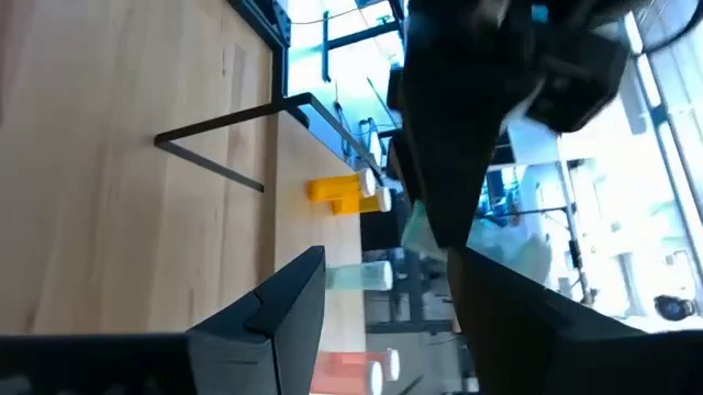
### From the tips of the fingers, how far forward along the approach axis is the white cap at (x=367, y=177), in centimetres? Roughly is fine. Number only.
22

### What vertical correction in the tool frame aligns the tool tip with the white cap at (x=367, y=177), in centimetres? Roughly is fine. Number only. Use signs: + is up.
-4

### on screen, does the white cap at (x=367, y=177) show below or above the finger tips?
above

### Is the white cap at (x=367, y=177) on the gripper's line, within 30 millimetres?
no

